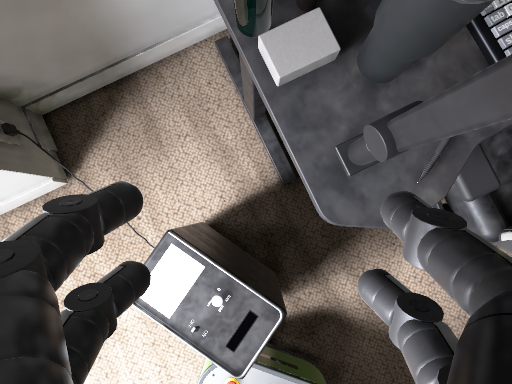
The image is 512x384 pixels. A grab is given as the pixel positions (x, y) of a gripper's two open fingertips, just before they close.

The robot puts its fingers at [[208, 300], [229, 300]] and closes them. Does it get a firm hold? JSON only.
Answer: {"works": true}

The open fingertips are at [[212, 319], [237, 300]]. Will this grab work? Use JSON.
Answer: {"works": false, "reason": "misses"}

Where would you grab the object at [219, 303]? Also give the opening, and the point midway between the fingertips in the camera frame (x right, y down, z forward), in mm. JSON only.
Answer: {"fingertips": [[209, 300], [228, 298]], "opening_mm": 46, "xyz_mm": [-90, 258, 760]}

